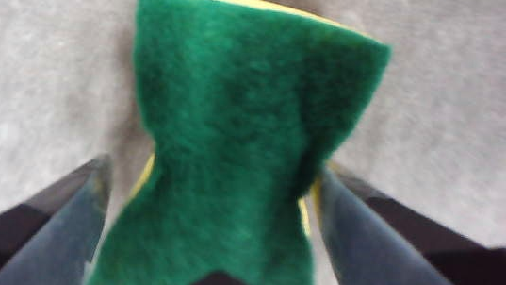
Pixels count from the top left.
Right now, the cloth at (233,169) is 2 centimeters from the gripper tips.
